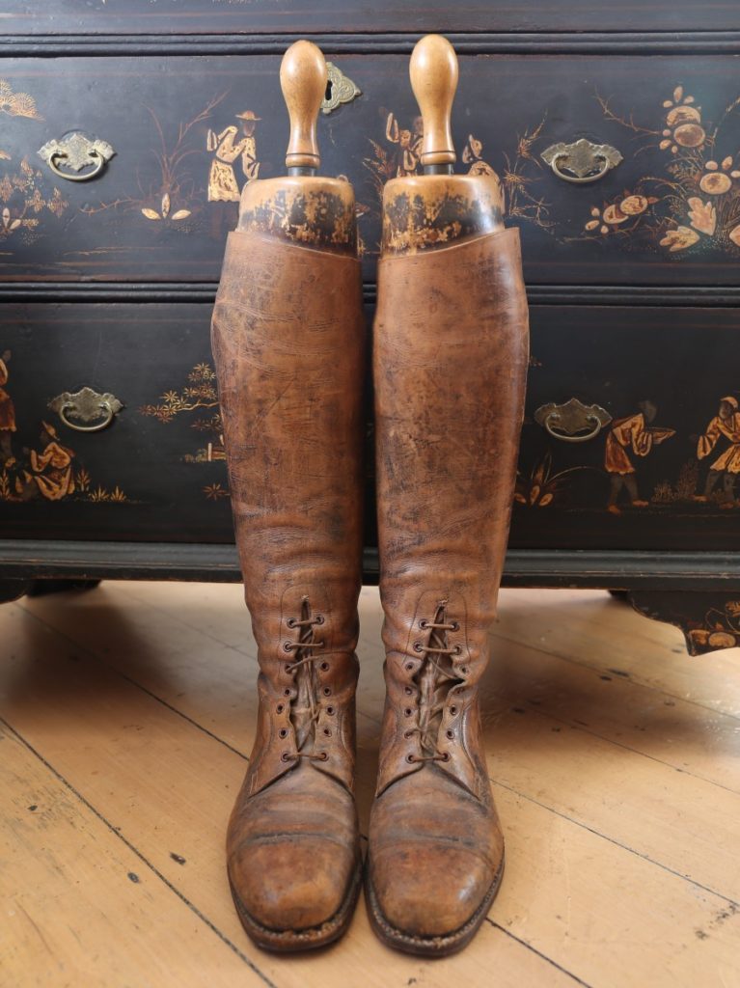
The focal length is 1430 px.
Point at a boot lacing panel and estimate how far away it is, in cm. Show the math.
Pixel: (304, 682)
Endpoints: (304, 756), (306, 597)
Size in pixels = sqrt((306 - 304)^2 + (756 - 597)^2) = 159 px
Real size: about 11.8 cm
Distance from the camera = focal length * real size / size in pixels = 1430 * 11.8 / 159 = 106.1 cm
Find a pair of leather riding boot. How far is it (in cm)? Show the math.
Pixel: (319, 548)
Endpoints: (378, 934), (397, 180)
Size in pixels = sqrt((397 - 378)^2 + (934 - 180)^2) = 754 px
Real size: about 54.0 cm
Distance from the camera = focal length * real size / size in pixels = 1430 * 54.0 / 754 = 102.4 cm
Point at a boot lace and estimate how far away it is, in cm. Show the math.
Pixel: (434, 684)
Endpoints: (425, 760), (444, 601)
Size in pixels = sqrt((444 - 425)^2 + (760 - 601)^2) = 160 px
Real size: about 11.8 cm
Distance from the camera = focal length * real size / size in pixels = 1430 * 11.8 / 160 = 105.5 cm
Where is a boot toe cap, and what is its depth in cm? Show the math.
Pixel: (429, 888)
Endpoints: (372, 890), (491, 886)
Size in pixels = sqrt((491 - 372)^2 + (890 - 886)^2) = 119 px
Real size: about 7.8 cm
Distance from the camera = focal length * real size / size in pixels = 1430 * 7.8 / 119 = 93.7 cm
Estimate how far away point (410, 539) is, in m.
1.049
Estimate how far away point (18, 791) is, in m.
1.108
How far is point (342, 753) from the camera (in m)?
1.041
